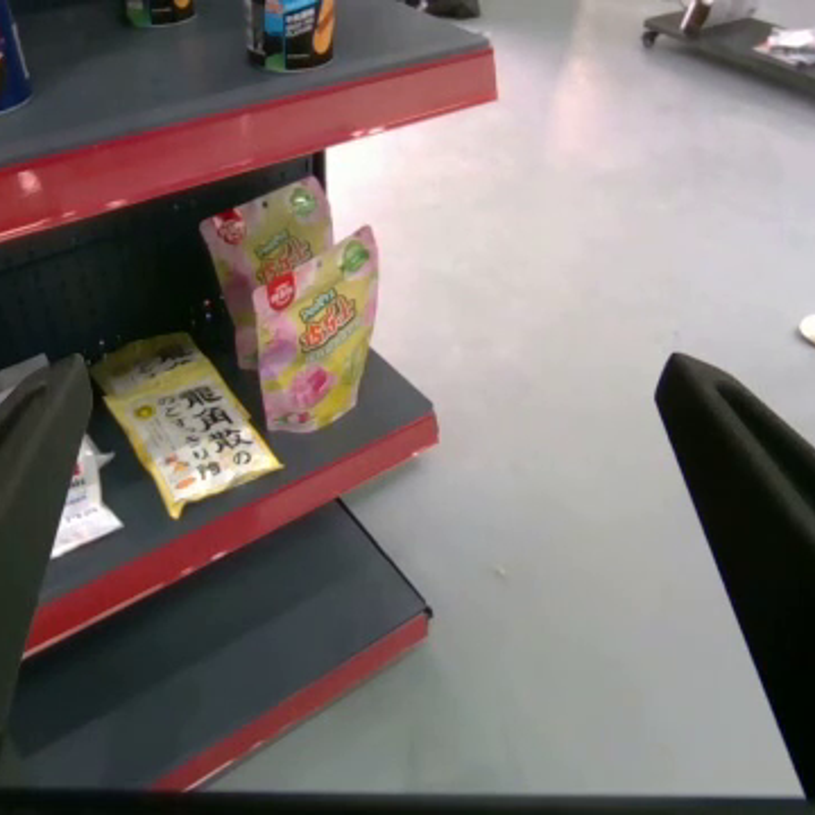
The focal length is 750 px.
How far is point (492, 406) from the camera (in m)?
1.577
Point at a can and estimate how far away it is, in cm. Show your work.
Position in the image: (293, 48)
Edge pixels: (247, 36), (333, 36)
Size in the image = 333 − 247 = 86 px
Actual size ≈ 5.8 cm
Distance = focal length × actual size / size in the image = 750 × 5.8 / 86 = 50.6 cm
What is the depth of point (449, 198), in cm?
217.8
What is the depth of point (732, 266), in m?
1.906
